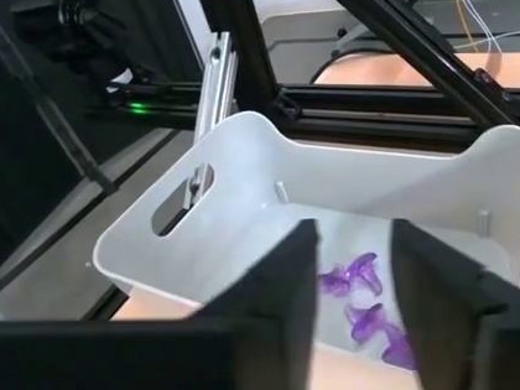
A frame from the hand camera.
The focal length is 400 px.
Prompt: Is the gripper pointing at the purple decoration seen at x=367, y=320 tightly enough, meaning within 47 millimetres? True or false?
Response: false

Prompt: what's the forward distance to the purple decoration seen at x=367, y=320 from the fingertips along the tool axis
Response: 80 millimetres

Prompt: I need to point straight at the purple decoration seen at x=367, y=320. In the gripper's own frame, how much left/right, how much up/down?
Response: 15 millimetres right and 100 millimetres down

